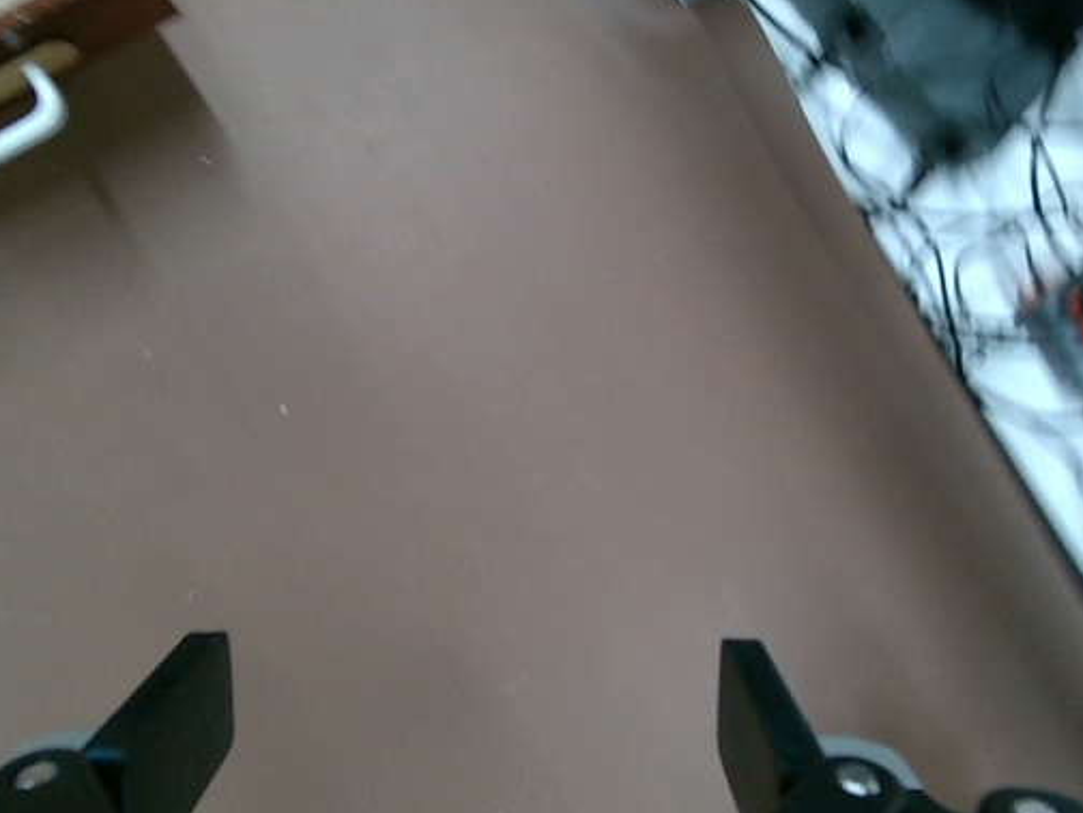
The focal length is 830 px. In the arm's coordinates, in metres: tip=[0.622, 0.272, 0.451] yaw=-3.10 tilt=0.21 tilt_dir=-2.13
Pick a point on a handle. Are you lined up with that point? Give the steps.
Handle: pixel (48, 117)
Spot straight below the gripper: (446, 472)
Error right in the picture: about -0.216 m
Error up in the picture: about 0.210 m
Picture right, in the arm's axes = (cos(yaw), sin(yaw)) = (cos(-3.10), sin(-3.10)) = (-0.999, -0.042)
Picture up, in the arm's axes = (-sin(yaw), cos(yaw)) = (0.042, -0.999)
Move = error right * picture right + error up * picture up = -0.216 * (-0.999, -0.042) + 0.210 * (0.042, -0.999) = (0.225, -0.201) m
Target = tip + move = (0.622, 0.272) + (0.225, -0.201) = (0.847, 0.071) m
Length of the move = sqrt(0.225^2 + (-0.201)^2) = 0.302 m
Lined up (within 0.02 m)? 0.302 >= 0.02, so no
